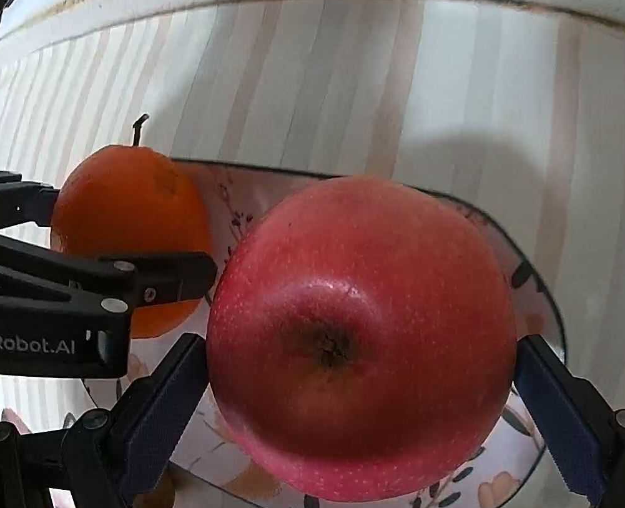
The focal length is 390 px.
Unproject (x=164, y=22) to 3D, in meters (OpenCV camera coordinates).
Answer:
(-0.110, -0.159, 0.226)

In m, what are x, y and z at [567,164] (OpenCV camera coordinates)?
(0.111, -0.039, 0.141)

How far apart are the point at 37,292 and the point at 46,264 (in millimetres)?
16

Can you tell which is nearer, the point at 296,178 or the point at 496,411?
the point at 496,411

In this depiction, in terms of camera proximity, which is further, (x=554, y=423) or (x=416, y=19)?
(x=416, y=19)

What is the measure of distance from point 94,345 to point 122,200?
2.51 inches

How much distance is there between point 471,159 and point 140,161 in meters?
0.142

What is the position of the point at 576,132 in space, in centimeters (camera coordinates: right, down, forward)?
(11.7, -5.4, 13.9)

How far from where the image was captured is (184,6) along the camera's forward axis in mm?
216

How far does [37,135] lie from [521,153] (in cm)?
38.2

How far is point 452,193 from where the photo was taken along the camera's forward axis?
16.1 centimetres

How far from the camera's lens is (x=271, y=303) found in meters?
0.095

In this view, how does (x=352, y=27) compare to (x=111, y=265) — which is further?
(x=352, y=27)

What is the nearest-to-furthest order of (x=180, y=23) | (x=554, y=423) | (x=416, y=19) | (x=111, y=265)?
(x=554, y=423) → (x=111, y=265) → (x=416, y=19) → (x=180, y=23)

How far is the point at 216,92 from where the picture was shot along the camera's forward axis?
20.6 cm

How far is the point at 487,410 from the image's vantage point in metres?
0.090

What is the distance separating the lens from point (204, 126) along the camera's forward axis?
20.8cm

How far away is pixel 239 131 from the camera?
0.199 m

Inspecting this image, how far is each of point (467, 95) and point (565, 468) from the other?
15.4 centimetres

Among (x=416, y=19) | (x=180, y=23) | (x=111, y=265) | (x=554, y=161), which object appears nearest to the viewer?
(x=111, y=265)

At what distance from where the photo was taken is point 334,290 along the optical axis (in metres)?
0.089

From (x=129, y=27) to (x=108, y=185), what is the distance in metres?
0.191

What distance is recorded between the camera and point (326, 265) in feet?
0.295
